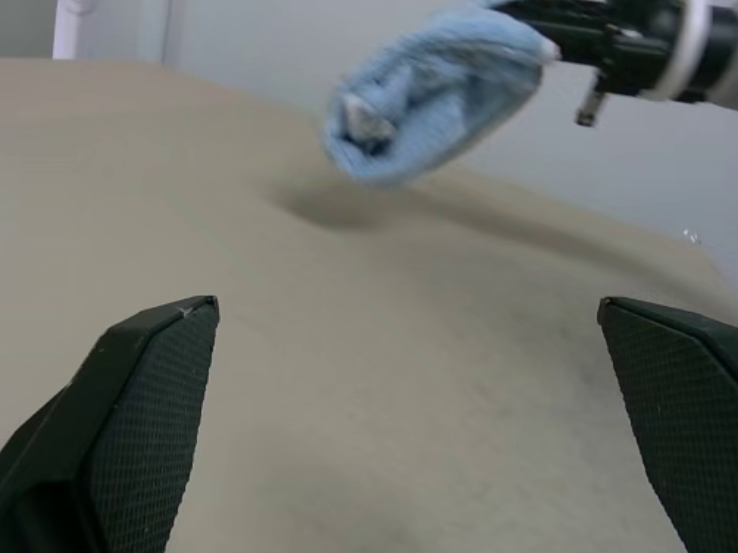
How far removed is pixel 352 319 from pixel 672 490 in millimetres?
198

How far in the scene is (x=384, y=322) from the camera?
27.9 cm

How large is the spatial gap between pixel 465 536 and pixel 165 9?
910mm

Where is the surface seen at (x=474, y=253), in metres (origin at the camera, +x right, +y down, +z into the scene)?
(0.070, -0.015, 0.391)

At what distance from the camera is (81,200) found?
32.6 cm

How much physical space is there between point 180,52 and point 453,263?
711 millimetres

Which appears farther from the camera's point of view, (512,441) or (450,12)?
(450,12)

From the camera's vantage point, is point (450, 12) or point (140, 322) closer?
point (140, 322)

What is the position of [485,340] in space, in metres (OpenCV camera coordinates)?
(0.057, 0.032, 0.288)

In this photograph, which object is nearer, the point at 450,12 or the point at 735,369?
the point at 735,369

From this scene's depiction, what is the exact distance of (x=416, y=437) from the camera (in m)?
0.21

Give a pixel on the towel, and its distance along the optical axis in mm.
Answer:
(428, 91), 335 mm

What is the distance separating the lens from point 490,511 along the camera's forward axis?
0.607 ft

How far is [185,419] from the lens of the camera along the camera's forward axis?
0.09 meters

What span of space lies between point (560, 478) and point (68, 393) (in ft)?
0.61

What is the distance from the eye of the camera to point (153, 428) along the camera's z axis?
0.07 metres

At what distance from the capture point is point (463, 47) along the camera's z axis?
1.022ft

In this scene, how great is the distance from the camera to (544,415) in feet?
0.80
